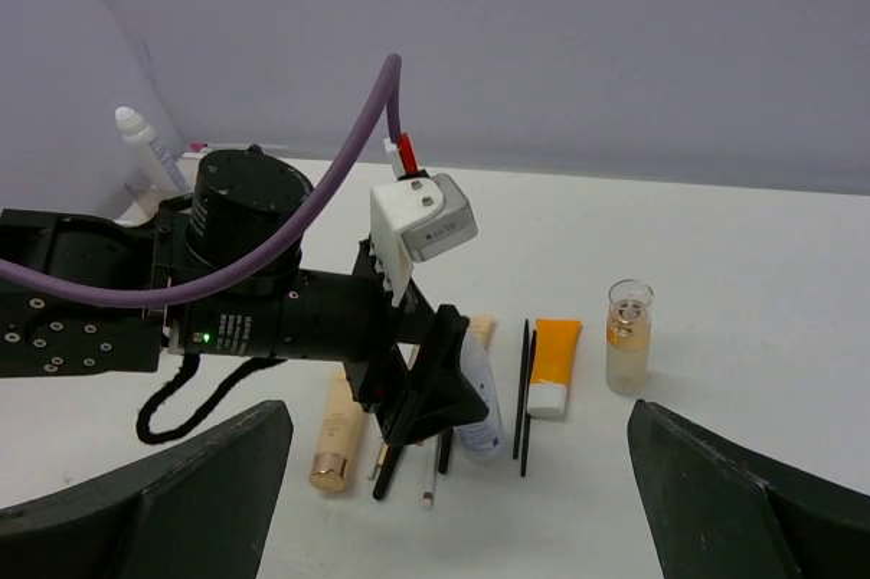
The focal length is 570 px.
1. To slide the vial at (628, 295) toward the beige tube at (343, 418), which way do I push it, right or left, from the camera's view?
Left
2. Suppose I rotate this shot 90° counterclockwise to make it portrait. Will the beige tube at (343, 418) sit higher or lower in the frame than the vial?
Lower
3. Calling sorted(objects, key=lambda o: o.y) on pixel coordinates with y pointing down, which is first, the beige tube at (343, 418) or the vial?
The vial
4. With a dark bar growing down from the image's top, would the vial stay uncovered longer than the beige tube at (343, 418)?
No
